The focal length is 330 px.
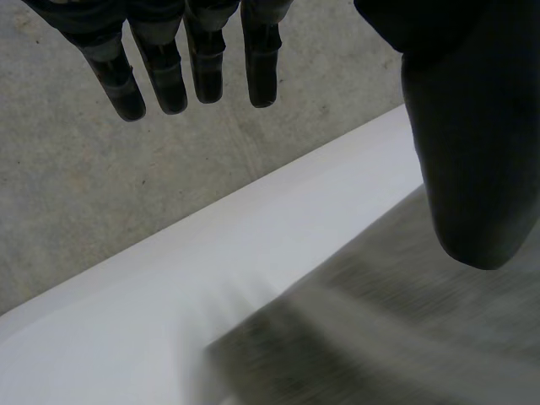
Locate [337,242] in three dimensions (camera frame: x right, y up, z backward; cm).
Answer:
(6.9, -3.9, -34.7)

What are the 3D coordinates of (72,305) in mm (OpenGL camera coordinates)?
(-292, -148, -483)

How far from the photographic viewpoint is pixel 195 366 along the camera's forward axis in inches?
10.28

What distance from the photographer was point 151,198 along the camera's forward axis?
2.114 feet

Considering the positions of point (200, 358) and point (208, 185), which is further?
point (208, 185)

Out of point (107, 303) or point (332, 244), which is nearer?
point (332, 244)

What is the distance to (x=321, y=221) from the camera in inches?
15.98

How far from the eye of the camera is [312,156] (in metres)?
0.707

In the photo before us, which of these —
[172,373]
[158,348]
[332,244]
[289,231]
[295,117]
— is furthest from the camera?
[295,117]

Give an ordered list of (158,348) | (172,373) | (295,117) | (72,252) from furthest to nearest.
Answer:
(295,117) > (72,252) > (158,348) > (172,373)

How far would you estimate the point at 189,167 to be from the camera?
2.170 ft

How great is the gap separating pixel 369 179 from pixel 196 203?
365mm

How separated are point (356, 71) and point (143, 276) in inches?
25.08

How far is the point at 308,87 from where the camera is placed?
729mm

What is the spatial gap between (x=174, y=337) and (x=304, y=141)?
0.543 m

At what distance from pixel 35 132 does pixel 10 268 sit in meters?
0.241

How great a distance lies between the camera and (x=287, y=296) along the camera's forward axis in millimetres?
297

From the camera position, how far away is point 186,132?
64.6cm

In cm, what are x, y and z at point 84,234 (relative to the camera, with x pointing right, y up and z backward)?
(-34.4, -5.4, -60.9)

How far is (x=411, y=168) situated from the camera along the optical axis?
44.4 centimetres

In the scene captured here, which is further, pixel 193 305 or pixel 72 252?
pixel 72 252

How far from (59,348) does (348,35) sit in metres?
0.781

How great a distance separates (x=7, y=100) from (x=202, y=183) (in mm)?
344
